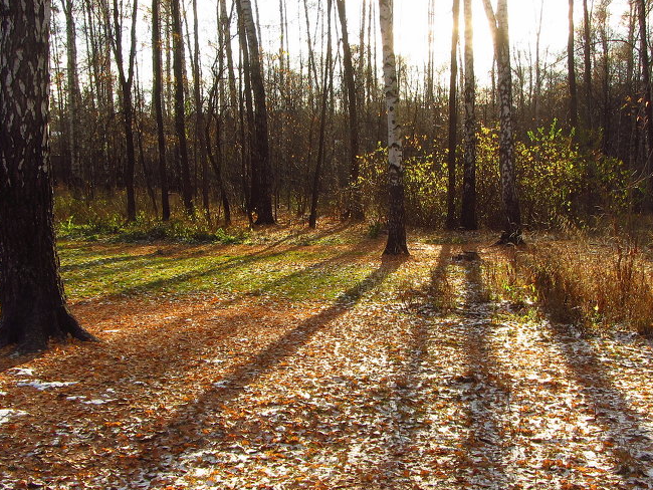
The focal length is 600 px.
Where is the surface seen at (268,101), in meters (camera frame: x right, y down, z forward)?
(-2.63, -6.58, 28.06)

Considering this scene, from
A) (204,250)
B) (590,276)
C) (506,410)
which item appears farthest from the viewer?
(204,250)

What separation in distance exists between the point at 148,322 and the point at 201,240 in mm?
7812

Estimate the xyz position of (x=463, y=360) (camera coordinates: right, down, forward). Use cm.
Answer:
(122, 103, 518)

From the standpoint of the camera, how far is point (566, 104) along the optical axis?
28334 millimetres

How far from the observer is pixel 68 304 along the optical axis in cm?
740

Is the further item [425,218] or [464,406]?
[425,218]

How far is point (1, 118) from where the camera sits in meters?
5.20

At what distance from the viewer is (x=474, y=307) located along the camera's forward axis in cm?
716

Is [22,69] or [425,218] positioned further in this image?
[425,218]

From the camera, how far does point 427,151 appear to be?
23582 mm

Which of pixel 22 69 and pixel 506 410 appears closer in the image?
pixel 506 410

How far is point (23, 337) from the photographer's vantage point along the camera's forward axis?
5.26 m

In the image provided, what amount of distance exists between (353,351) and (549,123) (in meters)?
27.1

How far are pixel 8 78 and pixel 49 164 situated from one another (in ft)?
2.45

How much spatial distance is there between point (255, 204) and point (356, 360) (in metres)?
12.4

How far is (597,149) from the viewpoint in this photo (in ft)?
55.9

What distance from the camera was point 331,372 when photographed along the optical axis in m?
4.96

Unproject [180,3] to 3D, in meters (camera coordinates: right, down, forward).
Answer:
(-4.28, -7.10, 18.15)

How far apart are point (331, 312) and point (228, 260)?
468 cm

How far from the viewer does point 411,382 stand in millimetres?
4705

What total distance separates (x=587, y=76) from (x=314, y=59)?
52.6 ft

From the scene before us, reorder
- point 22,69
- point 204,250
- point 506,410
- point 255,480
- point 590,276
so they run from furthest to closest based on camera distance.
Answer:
point 204,250, point 590,276, point 22,69, point 506,410, point 255,480
